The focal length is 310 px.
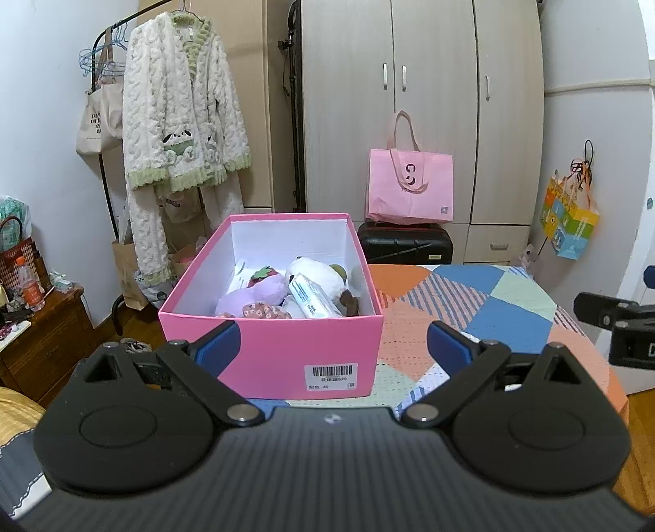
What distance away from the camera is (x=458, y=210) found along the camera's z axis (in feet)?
3.936

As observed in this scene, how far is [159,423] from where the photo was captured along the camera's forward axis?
0.049m

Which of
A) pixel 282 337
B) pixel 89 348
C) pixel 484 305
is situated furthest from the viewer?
pixel 89 348

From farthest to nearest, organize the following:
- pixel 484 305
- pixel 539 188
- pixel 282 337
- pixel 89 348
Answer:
1. pixel 539 188
2. pixel 89 348
3. pixel 484 305
4. pixel 282 337

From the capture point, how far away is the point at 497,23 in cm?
84.5

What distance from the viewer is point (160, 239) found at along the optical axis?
0.892m

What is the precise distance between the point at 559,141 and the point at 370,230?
905mm

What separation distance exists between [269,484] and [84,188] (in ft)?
5.031

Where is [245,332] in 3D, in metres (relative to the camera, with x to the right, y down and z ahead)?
(-0.072, 0.068, 0.245)

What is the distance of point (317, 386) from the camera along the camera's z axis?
0.277m

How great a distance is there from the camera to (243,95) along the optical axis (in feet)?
3.722

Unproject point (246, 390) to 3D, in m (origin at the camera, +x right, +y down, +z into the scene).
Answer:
(-0.085, 0.140, 0.279)

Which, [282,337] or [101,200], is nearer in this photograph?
[282,337]

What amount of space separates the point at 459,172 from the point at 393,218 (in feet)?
1.190

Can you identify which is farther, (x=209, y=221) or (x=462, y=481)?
(x=209, y=221)

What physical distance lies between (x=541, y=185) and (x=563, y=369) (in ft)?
4.611

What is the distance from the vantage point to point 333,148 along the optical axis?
1.120 m

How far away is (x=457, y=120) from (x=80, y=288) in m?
1.489

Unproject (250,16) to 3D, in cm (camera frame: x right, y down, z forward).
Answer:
(-34.3, -101.0, 98.2)

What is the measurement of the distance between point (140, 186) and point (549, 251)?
5.023 ft

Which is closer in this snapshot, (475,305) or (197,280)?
(197,280)

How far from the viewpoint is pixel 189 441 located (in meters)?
0.046

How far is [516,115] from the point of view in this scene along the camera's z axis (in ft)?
3.310
